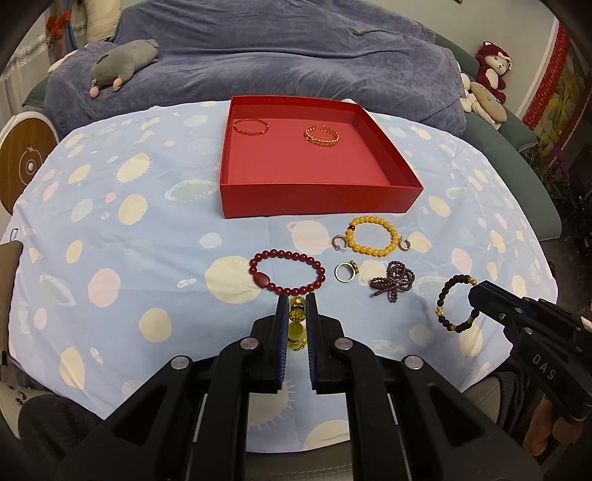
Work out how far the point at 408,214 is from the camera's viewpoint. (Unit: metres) Its depth is about 0.290 metres.
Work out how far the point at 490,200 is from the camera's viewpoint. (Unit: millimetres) 375 millimetres or so.
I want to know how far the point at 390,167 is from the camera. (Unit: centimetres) 31.3 centimetres.
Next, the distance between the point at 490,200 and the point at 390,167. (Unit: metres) It comes to 0.309 metres.
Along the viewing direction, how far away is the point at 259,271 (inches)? It's 8.5 inches away.
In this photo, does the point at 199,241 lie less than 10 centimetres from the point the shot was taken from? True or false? false
